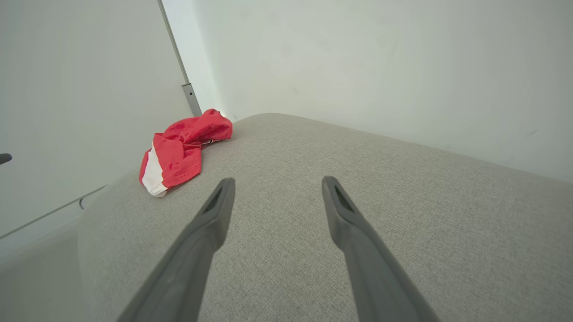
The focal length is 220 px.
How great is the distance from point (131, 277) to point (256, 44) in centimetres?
77.7

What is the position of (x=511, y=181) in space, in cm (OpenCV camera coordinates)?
(26.4, 0.5, 24.9)

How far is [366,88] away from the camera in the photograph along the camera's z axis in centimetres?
55.5

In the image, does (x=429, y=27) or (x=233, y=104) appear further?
(x=233, y=104)

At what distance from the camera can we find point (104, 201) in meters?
0.381

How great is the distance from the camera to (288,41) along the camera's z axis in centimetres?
65.6

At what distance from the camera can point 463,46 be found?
15.04 inches

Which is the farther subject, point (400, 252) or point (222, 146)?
point (222, 146)

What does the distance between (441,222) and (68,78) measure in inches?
44.94

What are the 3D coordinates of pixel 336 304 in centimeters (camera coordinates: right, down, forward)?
(3.9, 10.1, 17.3)

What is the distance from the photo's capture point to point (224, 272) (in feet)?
0.716

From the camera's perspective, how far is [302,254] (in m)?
0.214

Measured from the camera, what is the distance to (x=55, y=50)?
0.694 m

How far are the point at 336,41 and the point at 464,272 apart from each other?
568mm

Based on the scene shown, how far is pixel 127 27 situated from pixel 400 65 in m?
0.963

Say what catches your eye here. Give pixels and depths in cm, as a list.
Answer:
- garment (181, 149): 41.5 cm

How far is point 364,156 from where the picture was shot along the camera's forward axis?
336 millimetres
